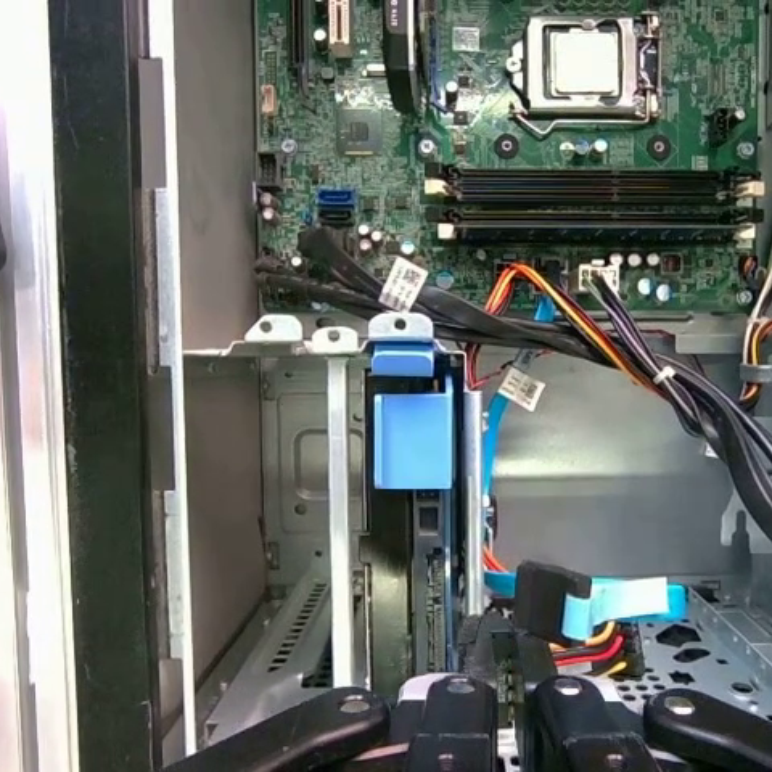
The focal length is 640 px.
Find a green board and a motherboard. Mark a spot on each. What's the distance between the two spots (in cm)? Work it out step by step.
Green board: pixel (708, 39), depth ≈ 31.0 cm
Motherboard: pixel (571, 137), depth ≈ 30.9 cm
Offset across the image ≈ 8.4 cm
Depth offset = 31.0 - 30.9 = 0.1 cm
Total distance = sqrt(offset across the image^2 + depth offset^2) = sqrt(8.4^2 + 0.1^2) = 8.4 cm
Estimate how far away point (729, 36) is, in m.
0.311
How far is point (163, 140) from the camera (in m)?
0.157
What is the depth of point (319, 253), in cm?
26.1
